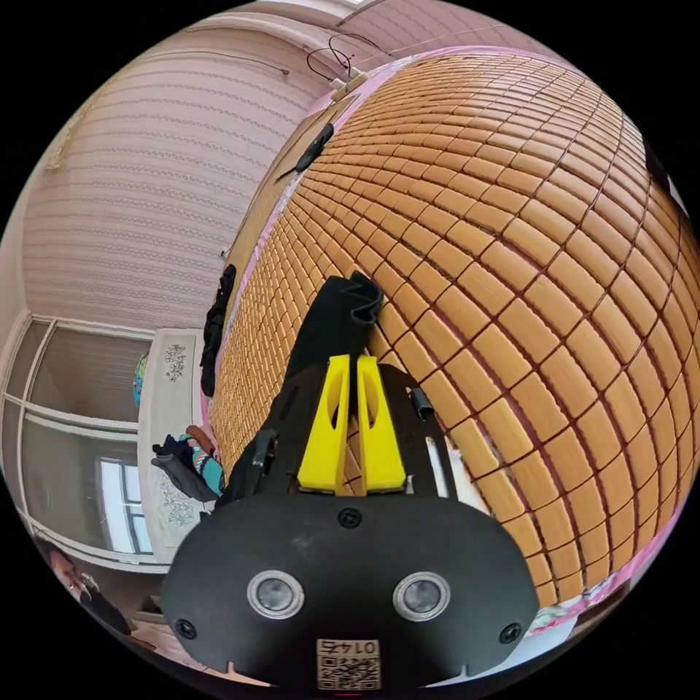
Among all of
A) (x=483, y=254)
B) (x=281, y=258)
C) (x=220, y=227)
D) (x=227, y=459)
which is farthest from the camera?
(x=220, y=227)

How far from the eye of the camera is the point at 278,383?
31.3cm

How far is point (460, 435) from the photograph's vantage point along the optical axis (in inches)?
4.36

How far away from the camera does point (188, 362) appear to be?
1.294 m

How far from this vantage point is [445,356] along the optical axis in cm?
12.4

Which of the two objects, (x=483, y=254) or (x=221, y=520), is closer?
(x=221, y=520)

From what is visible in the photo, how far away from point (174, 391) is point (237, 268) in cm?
102.8

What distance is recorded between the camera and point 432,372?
0.429 ft

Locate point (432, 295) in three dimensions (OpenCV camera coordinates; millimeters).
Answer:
(56, -43, 135)

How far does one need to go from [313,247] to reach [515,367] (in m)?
0.289

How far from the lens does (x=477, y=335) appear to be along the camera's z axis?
0.110 meters

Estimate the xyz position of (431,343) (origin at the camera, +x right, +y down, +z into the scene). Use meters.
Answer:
(0.054, -0.009, 0.133)

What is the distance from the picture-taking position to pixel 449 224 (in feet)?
0.412

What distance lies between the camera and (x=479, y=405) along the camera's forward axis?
10.5 cm

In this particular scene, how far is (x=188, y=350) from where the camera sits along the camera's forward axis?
1.349m

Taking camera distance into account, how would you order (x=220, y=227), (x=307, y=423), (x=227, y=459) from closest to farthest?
(x=307, y=423)
(x=227, y=459)
(x=220, y=227)

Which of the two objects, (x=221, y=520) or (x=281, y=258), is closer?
(x=221, y=520)

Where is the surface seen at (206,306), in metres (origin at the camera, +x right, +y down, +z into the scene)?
(-1.214, -0.419, 1.430)

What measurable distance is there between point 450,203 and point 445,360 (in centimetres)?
12.5

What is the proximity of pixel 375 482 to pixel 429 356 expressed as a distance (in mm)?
97

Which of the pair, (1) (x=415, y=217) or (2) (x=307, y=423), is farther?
(1) (x=415, y=217)

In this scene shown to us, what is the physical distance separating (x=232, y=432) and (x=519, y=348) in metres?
0.675

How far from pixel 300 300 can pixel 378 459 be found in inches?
10.22
